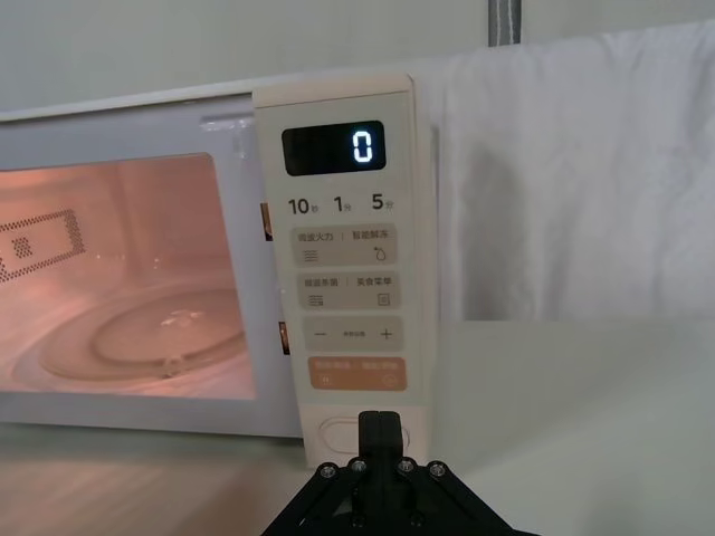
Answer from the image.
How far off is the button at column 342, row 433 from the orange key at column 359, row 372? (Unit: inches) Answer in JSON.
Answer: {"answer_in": 2}
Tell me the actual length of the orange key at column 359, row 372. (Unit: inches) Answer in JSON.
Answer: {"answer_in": 2}
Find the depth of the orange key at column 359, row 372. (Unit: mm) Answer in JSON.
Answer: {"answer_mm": 260}
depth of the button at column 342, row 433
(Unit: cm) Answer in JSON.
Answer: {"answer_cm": 28}
